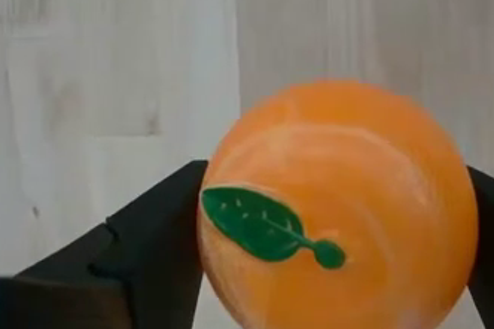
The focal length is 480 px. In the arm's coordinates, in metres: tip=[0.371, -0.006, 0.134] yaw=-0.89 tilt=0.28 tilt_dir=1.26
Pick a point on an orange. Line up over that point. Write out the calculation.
Orange: pixel (338, 219)
Going straight down, the gripper lands at: (338, 189)
Offset right in the image ≈ 0.002 m
Offset up in the image ≈ 0.005 m (as if seen from straight overhead; perspective puts the point's pixel below the landing spot)
Image right, in the arm's axes = (cos(yaw), sin(yaw)) = (cos(-0.89), sin(-0.89)) = (0.629, -0.777)
Image up, in the arm's axes = (-sin(yaw), cos(yaw)) = (0.777, 0.629)
Move = offset right · image right + offset up · image up = 0.002 · (0.629, -0.777) + 0.005 · (0.777, 0.629) = (0.005, 0.002) m
Goal = tip + move = (0.371, -0.006) + (0.005, 0.002) = (0.376, -0.004) m
Length of the move = √(0.005² + 0.002²) = 0.005 m
Already lined up (within 0.02 m)? 0.005 < 0.02, so yes
